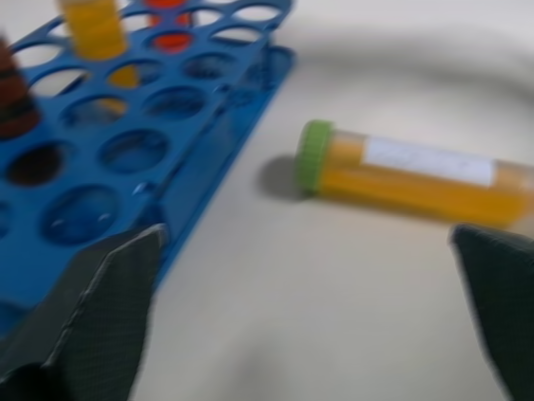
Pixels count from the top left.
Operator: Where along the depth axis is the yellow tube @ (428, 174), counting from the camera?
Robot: 190 mm
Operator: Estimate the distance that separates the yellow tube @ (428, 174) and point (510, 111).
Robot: 104 mm
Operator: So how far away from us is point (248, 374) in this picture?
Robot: 146 mm
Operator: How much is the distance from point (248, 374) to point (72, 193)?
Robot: 96 mm
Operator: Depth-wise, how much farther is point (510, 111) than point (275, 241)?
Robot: 63 mm
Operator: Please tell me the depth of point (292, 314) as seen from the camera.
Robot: 162 mm
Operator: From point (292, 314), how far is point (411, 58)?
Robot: 221 mm
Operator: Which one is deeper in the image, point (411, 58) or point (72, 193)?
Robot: point (411, 58)
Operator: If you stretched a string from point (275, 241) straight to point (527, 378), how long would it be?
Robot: 124 mm
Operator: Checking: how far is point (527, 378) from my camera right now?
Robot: 72 mm
